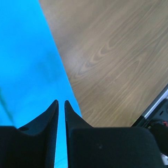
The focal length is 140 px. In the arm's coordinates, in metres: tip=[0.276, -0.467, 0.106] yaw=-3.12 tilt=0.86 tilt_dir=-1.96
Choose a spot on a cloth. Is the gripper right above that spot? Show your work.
Cloth: at (41, 63)
Where the gripper would land: (42, 93)
Offset right in the picture ≈ -0.001 m
Offset up in the picture ≈ 0.047 m
Picture right, in the arm's axes = (cos(yaw), sin(yaw)) = (cos(-3.12), sin(-3.12)) = (-1.000, -0.022)
Picture up, in the arm's axes = (-sin(yaw), cos(yaw)) = (0.022, -1.000)
Move = offset right × picture right + offset up × picture up = -0.001 × (-1.000, -0.022) + 0.047 × (0.022, -1.000) = (0.002, -0.047) m
Target = tip + move = (0.276, -0.467) + (0.002, -0.047) = (0.278, -0.514) m
Length of the move = √(0.002² + (-0.047)²) = 0.047 m
Lined up (within 0.02 m)? 0.047 ≥ 0.02, so no
